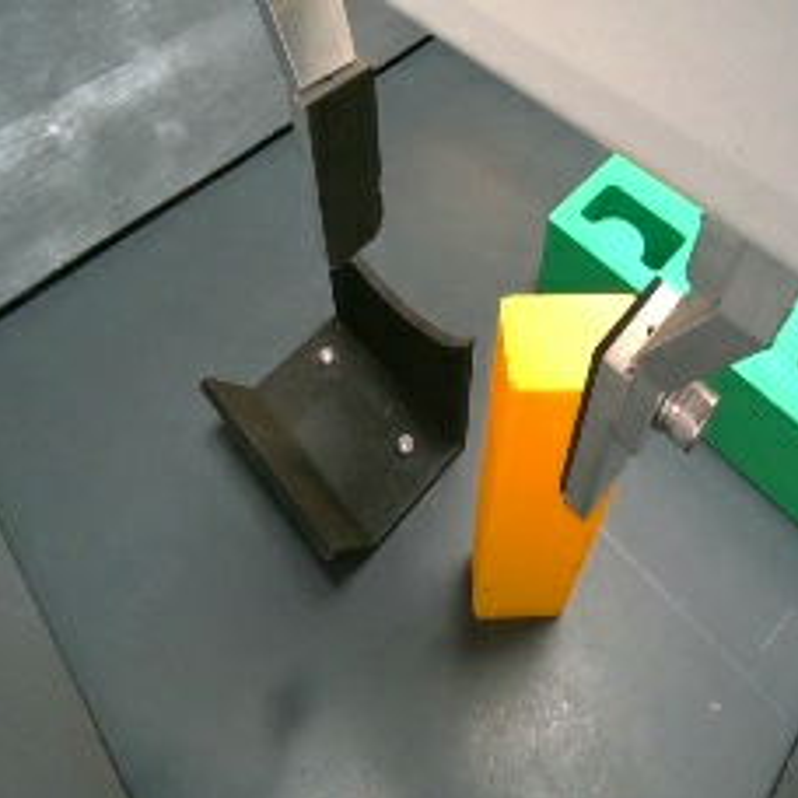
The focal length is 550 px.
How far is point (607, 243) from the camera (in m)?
0.354
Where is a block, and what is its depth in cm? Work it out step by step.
Location: (530, 551)
Edges: (532, 613), (566, 296)
Size in the image = √((566 - 532)² + (613 - 296)²) = 319 px
Real size ≈ 14.4 cm
Depth = focal length × real size / size in the image = 550 × 14.4 / 319 = 24.8 cm
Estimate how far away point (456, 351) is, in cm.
29.1
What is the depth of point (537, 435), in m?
0.191
